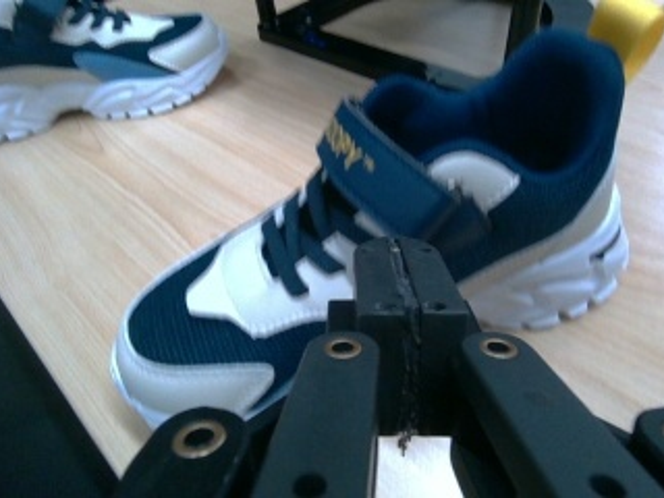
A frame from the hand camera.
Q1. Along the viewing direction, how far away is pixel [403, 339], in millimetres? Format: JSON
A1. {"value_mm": 73}

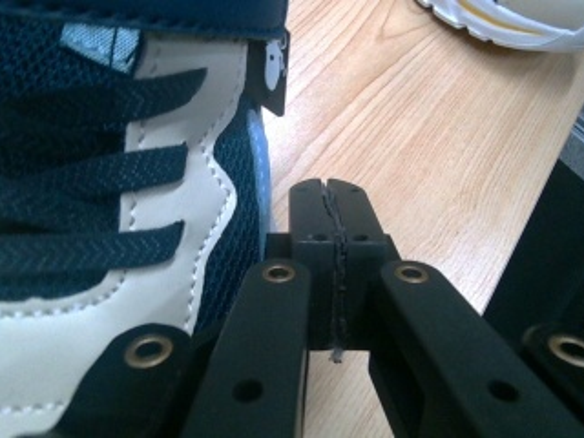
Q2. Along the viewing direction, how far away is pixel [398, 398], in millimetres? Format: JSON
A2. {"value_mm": 69}

